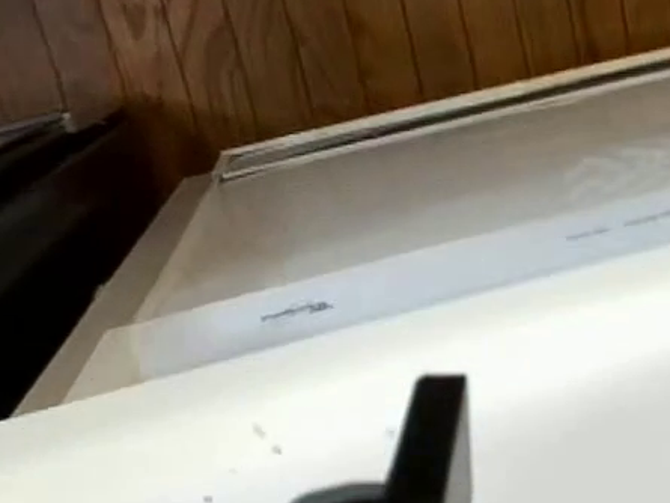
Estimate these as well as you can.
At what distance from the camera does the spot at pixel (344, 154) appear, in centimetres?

92.2cm

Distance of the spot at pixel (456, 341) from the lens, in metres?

0.286m

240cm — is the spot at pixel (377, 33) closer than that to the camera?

Yep

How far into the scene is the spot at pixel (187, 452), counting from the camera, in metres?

0.286m

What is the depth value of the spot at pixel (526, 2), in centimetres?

115.1cm

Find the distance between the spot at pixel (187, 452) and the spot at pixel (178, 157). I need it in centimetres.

92.0cm

